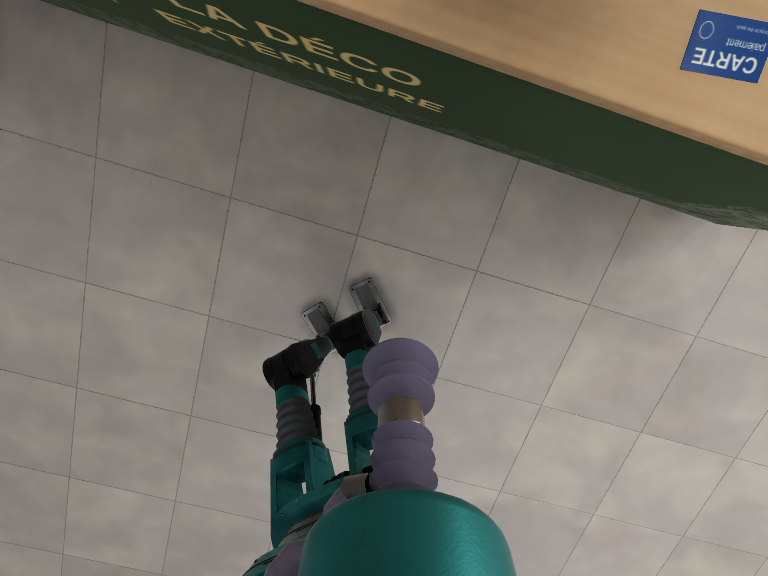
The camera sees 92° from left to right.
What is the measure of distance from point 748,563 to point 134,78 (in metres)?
3.231

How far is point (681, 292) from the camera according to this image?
1377mm

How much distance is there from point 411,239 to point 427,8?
95.4 cm

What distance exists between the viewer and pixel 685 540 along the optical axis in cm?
171.0

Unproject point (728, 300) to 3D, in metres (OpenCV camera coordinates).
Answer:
(1.286, 0.047, 1.387)

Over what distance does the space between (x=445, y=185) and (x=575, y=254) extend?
535 millimetres

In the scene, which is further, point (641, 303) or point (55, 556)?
point (55, 556)

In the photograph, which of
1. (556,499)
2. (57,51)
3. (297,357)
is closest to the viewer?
(297,357)

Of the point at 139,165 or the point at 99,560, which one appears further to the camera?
the point at 99,560

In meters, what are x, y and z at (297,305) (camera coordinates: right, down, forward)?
(-0.321, 0.065, 1.381)

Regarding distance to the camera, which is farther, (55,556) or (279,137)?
(55,556)

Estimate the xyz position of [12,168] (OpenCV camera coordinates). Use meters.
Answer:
(-1.240, -0.399, 1.240)

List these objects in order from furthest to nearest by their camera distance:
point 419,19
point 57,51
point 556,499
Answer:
1. point 556,499
2. point 57,51
3. point 419,19

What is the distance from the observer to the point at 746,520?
168.0cm

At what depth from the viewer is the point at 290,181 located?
1.258 meters

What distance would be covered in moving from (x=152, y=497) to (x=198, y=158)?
4.767ft

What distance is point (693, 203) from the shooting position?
100.9cm

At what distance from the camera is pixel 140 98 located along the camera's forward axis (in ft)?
3.885

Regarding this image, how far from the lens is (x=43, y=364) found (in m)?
1.440

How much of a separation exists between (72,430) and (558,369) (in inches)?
78.07

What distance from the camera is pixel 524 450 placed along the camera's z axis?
1566 millimetres

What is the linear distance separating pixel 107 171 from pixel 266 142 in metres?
0.547

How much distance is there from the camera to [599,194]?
4.188 feet
